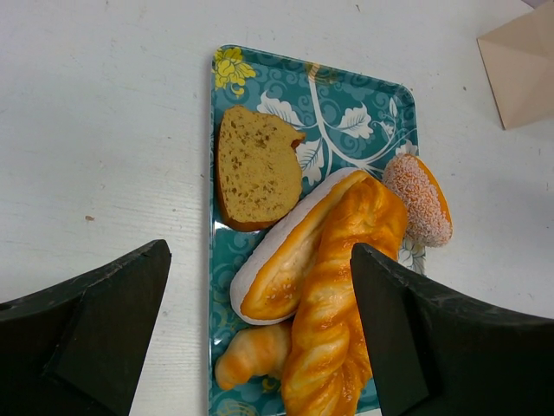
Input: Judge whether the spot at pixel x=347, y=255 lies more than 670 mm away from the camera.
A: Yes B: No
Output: B: No
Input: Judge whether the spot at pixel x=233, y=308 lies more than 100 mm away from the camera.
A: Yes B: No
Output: A: Yes
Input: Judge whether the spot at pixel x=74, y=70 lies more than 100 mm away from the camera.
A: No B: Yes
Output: B: Yes
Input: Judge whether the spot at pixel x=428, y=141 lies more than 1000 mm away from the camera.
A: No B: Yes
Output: A: No
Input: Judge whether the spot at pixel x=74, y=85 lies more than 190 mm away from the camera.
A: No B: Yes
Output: B: Yes
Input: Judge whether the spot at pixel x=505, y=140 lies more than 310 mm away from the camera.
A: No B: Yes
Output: B: Yes
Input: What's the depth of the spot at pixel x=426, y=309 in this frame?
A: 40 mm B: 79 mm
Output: B: 79 mm
